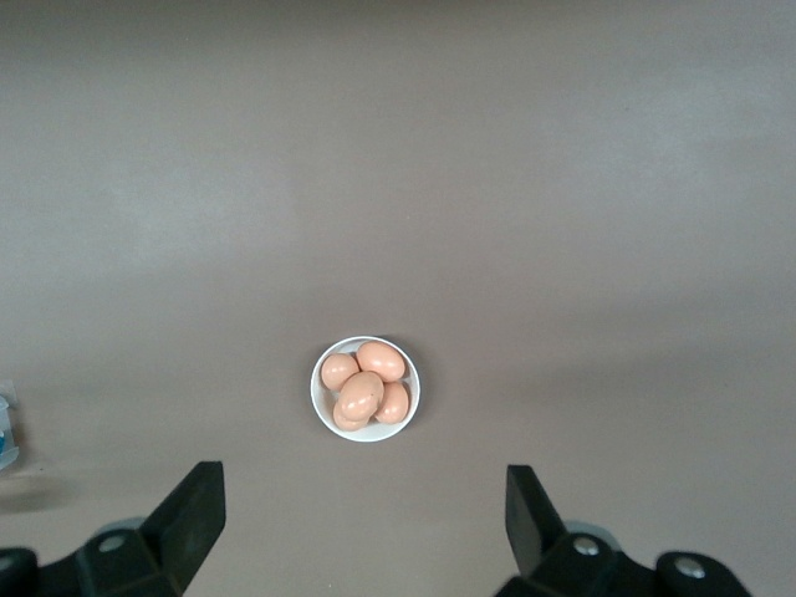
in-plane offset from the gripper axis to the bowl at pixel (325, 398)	left by 71 millimeters; down by 94 millimeters
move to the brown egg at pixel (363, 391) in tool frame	left by 25 millimeters; down by 72 millimeters; forward by 329 millimeters
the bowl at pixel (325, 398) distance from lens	543 millimeters
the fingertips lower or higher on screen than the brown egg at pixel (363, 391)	lower
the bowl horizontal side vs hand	left
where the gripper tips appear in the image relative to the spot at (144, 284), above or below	below
